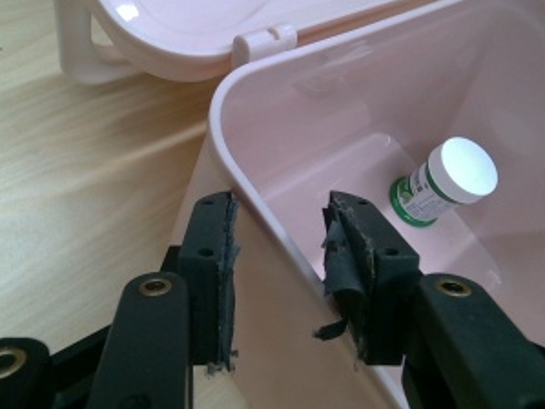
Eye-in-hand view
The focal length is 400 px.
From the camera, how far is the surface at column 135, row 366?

Approx. 0.051 m

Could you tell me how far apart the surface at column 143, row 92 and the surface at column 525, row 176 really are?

Approx. 0.247 m

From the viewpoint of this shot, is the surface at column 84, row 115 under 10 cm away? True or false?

False

